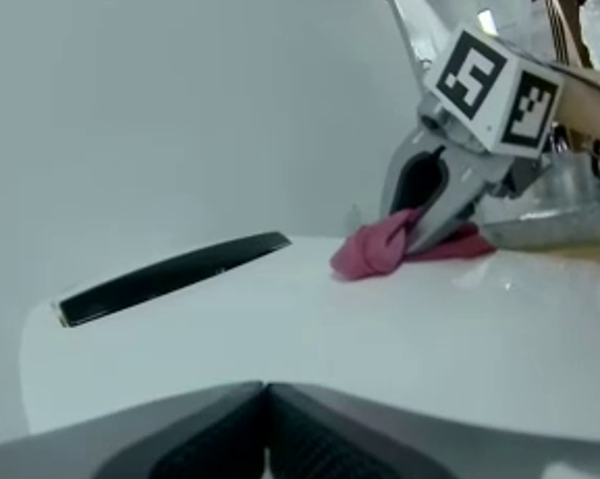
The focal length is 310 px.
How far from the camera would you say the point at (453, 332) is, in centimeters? approximately 17.2 centimeters
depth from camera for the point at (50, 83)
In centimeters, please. approximately 40.9 centimeters
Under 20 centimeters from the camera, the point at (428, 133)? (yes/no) no
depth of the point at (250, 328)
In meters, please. approximately 0.210 meters
